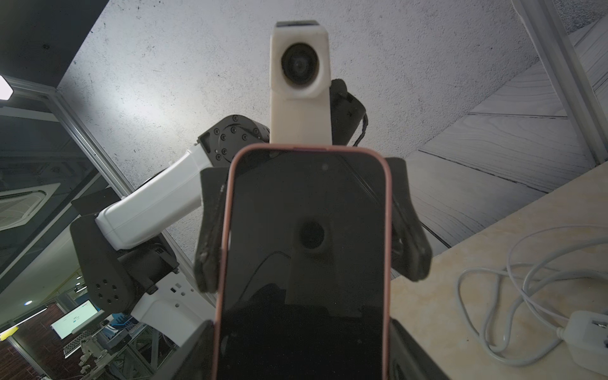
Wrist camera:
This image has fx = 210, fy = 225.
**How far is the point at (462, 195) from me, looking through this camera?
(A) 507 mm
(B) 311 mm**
(A) 507 mm

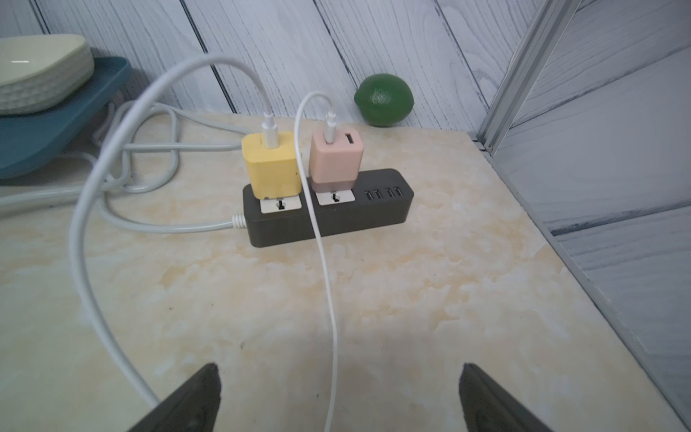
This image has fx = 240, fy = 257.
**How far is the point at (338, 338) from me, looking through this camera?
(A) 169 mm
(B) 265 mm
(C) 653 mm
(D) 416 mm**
(A) 169 mm

